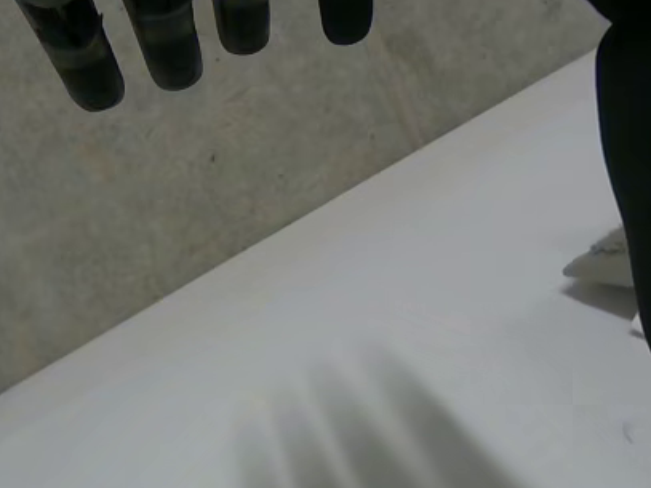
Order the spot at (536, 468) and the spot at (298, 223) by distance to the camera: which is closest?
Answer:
spot at (536, 468)
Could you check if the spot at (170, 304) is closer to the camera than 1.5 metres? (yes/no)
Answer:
Yes
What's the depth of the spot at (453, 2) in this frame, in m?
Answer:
0.692
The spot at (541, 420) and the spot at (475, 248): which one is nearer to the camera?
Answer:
spot at (541, 420)
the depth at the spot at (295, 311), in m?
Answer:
0.460
